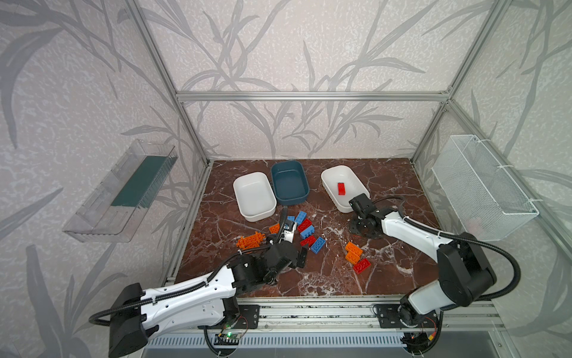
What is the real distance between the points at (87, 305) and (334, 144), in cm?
110.3
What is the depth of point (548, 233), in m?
0.574
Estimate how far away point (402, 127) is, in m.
1.121
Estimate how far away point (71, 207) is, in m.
0.549
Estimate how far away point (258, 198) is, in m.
1.060
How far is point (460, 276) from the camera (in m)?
0.440
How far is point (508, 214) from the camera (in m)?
0.599
